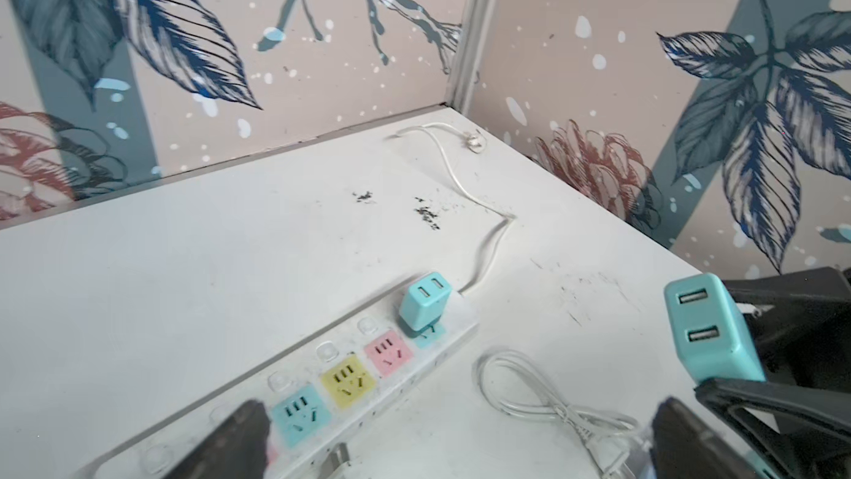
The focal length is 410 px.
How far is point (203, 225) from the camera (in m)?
0.472
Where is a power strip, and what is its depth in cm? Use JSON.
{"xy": [344, 376], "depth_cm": 34.5}
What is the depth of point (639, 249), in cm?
63.7
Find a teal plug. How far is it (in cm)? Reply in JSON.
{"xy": [426, 296], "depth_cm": 37.3}
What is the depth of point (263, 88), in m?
0.599
